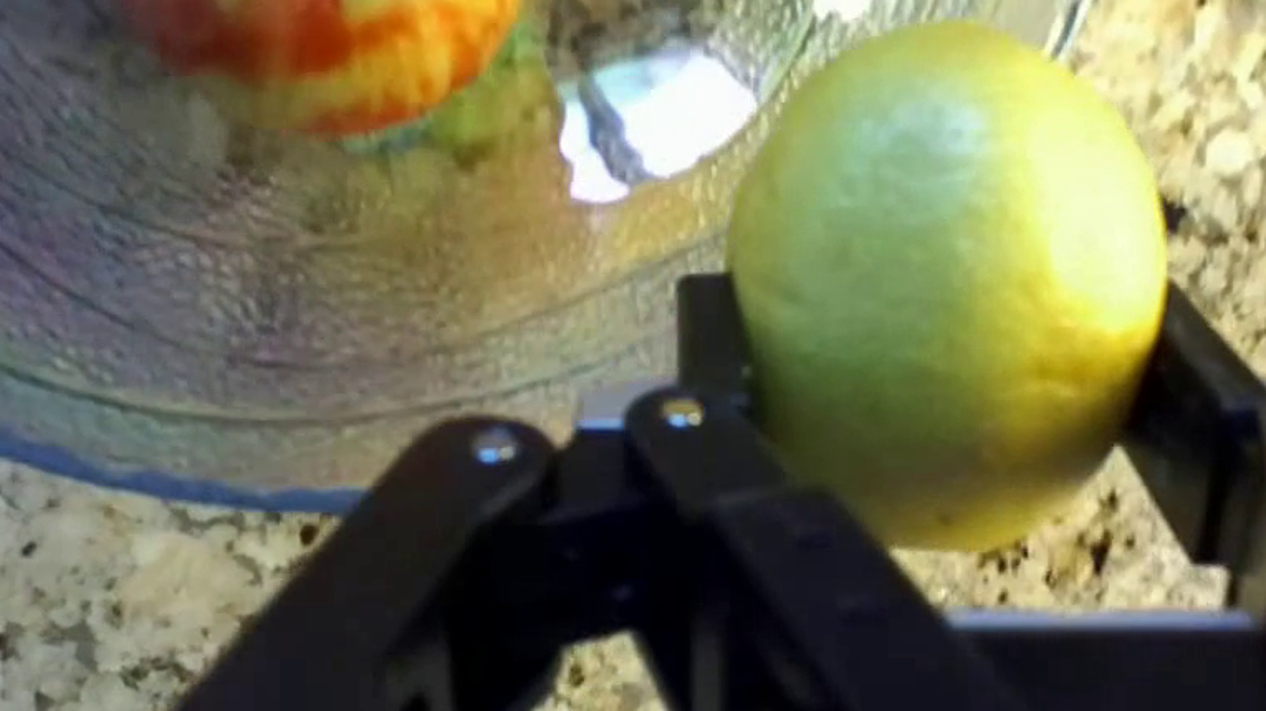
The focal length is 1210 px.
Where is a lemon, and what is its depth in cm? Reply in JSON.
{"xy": [949, 280], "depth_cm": 13.6}
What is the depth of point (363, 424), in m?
0.24
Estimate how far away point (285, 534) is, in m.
0.34
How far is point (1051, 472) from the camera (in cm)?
14.4
